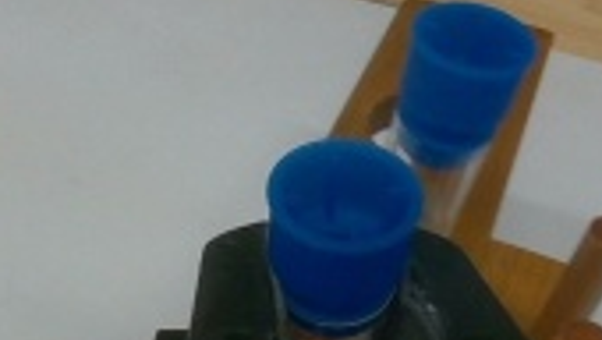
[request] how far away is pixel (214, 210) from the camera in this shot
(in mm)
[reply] 250 millimeters
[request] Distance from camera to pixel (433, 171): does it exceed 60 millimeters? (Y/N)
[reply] Y
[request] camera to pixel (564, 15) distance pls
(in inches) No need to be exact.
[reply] 15 inches
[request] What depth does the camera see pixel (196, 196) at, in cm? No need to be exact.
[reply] 25 centimeters
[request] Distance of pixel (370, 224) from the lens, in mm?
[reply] 70 millimeters
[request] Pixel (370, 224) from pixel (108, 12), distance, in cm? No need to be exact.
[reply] 28 centimeters
